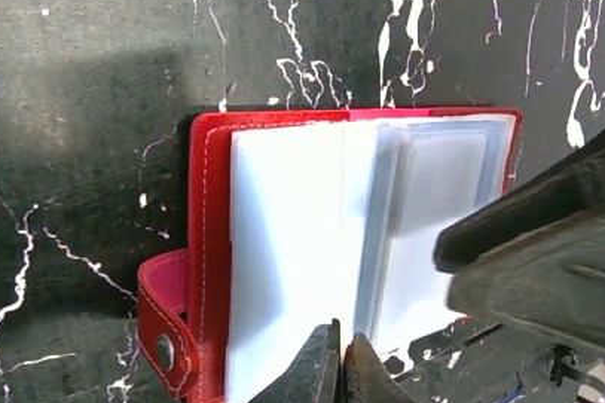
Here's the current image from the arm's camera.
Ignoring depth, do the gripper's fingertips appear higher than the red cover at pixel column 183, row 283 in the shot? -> Nope
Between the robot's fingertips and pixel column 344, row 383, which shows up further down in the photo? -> Pixel column 344, row 383
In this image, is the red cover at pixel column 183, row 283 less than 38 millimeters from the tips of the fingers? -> Nope
